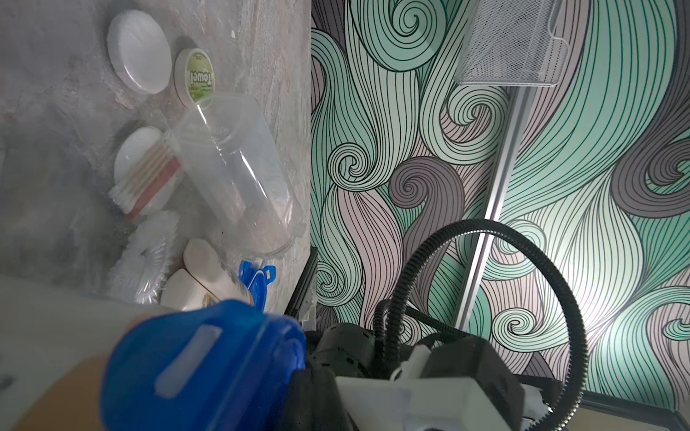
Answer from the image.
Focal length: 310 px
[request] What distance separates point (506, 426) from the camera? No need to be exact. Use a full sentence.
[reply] Seen from the camera, point (506, 426) lies at a depth of 5 inches.
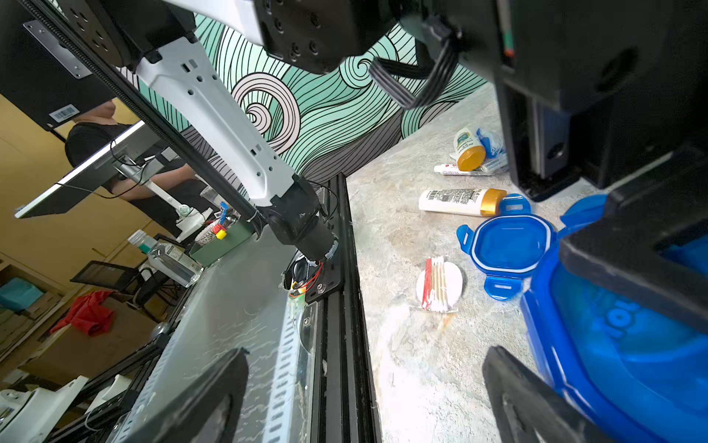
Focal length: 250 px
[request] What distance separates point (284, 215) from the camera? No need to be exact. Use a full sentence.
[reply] Seen from the camera, point (284, 215) lies at a depth of 15 inches.
